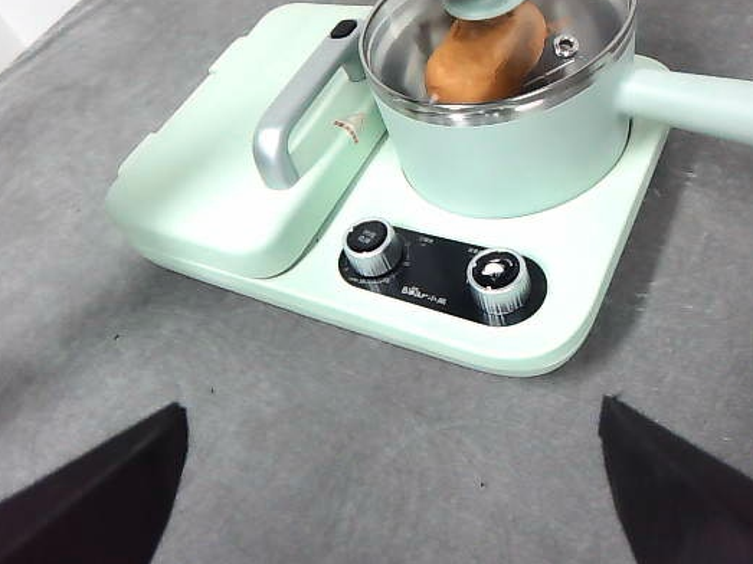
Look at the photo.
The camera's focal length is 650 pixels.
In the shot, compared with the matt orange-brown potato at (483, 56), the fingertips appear lower.
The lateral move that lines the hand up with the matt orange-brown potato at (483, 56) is 51 mm to the right.
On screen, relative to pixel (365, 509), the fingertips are higher.
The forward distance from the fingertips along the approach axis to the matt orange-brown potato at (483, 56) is 287 mm.
